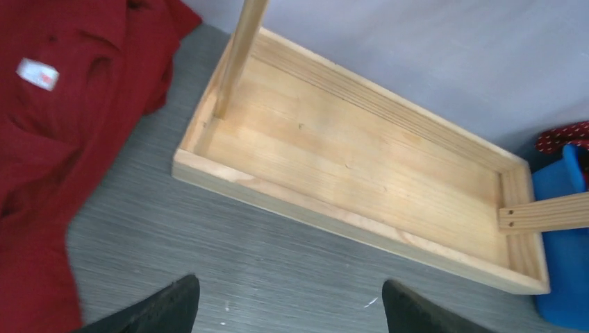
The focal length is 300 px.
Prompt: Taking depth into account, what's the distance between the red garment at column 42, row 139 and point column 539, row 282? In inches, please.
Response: The Euclidean distance from the red garment at column 42, row 139 to point column 539, row 282 measures 25.1 inches.

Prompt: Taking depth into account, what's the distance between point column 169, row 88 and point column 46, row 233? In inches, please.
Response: The Euclidean distance from point column 169, row 88 to point column 46, row 233 measures 7.4 inches.

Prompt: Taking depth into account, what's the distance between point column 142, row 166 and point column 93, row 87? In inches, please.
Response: The Euclidean distance from point column 142, row 166 to point column 93, row 87 measures 3.6 inches.

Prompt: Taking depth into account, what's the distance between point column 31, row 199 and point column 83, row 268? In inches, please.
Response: The Euclidean distance from point column 31, row 199 to point column 83, row 268 measures 3.1 inches.

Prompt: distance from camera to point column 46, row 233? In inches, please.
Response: Point column 46, row 233 is at a depth of 10.8 inches.

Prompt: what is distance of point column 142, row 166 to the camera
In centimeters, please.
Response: Point column 142, row 166 lies at roughly 32.0 centimeters from the camera.

